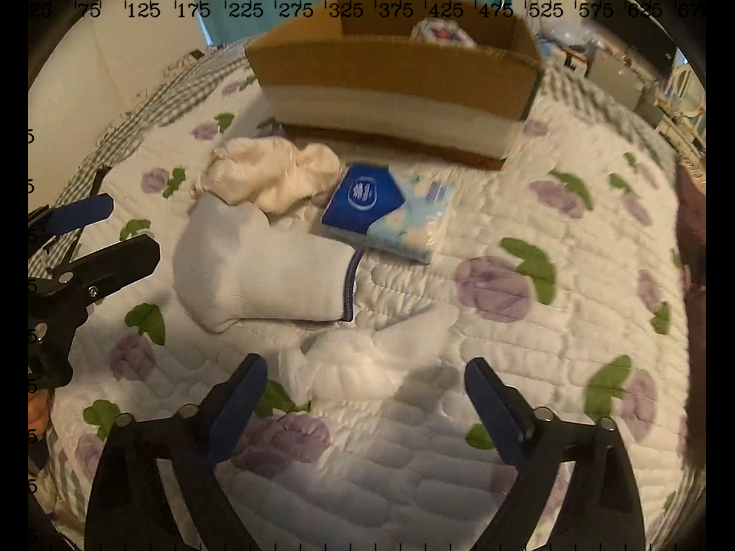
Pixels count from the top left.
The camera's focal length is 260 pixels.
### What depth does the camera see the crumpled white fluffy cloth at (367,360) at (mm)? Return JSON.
{"estimate_mm": 111}

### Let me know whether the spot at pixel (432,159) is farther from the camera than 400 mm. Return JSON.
{"estimate": false}

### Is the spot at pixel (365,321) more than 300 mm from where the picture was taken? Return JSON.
{"estimate": false}

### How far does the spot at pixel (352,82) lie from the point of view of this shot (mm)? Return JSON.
{"estimate_mm": 141}

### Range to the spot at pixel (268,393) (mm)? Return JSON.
{"estimate_mm": 121}

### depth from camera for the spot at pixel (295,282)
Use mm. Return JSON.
{"estimate_mm": 126}

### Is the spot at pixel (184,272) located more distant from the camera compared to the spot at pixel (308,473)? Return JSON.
{"estimate": true}

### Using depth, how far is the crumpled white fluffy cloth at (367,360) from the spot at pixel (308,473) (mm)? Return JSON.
{"estimate_mm": 59}

